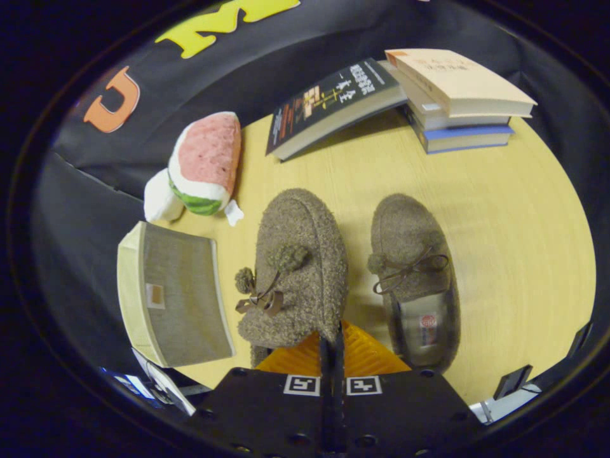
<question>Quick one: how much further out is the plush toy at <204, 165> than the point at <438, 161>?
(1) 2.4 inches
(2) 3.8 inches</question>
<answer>2</answer>
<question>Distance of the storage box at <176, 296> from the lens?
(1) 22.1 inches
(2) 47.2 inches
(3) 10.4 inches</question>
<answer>3</answer>
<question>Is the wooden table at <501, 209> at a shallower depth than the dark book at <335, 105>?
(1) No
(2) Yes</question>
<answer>2</answer>
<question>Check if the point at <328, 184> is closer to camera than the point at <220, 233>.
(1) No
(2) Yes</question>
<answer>2</answer>
